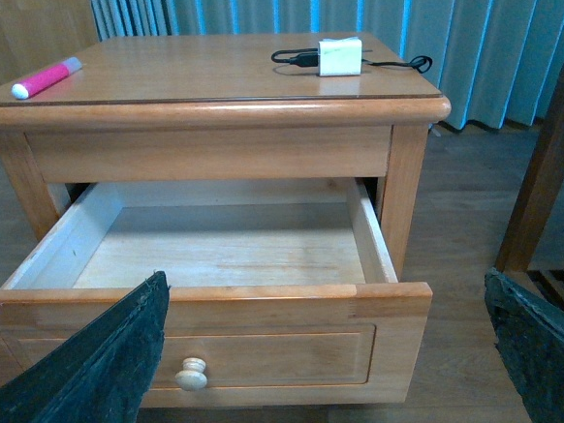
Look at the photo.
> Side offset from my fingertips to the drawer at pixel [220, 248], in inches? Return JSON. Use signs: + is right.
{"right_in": -3.8}
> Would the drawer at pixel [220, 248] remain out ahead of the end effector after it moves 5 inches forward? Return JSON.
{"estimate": true}
